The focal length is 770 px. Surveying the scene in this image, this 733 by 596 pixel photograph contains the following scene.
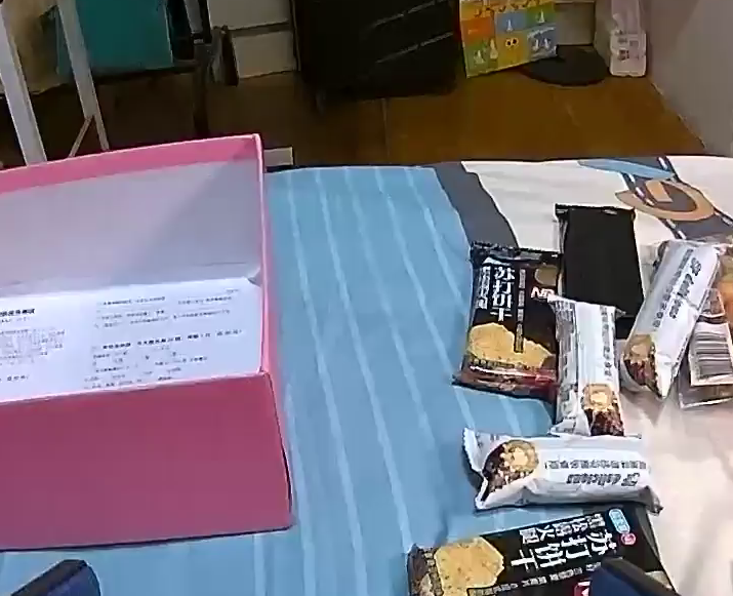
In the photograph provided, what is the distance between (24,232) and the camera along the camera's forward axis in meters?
0.450

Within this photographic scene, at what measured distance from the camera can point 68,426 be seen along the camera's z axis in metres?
0.289

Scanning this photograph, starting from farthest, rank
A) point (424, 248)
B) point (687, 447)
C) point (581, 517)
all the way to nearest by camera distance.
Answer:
point (424, 248), point (687, 447), point (581, 517)

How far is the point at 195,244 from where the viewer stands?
1.566 feet

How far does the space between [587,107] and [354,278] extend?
4.218ft

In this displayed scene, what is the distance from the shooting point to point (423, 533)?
1.155 ft

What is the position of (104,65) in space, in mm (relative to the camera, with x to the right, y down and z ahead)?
(-497, -460, 1375)

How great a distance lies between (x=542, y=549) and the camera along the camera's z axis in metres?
0.330

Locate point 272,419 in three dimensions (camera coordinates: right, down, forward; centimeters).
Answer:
(-3.8, 4.8, 30.4)

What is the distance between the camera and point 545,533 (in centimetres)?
33.6

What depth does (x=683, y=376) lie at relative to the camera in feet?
1.315

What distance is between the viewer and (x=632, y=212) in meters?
0.522

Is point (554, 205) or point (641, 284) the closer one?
point (641, 284)

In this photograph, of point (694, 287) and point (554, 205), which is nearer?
point (694, 287)

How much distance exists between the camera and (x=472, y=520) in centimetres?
35.5

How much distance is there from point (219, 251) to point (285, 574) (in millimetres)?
221

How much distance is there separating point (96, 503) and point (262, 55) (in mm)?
1541

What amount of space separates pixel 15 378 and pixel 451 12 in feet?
4.340

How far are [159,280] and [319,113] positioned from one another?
1.178 metres

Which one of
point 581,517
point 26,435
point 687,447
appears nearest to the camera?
point 26,435

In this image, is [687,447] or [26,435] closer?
[26,435]

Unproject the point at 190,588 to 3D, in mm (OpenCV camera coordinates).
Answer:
(-82, 135, 334)

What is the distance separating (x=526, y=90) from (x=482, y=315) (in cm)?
133.7
